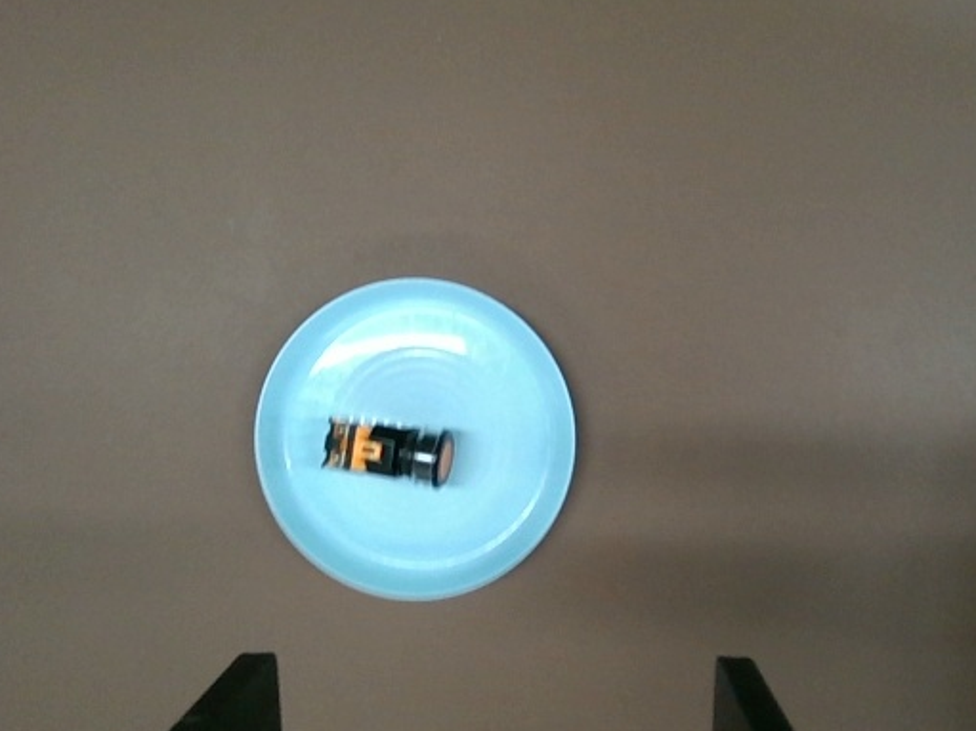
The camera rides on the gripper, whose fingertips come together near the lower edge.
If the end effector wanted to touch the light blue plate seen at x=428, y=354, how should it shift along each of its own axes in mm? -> left 58, then up 76, then forward 285
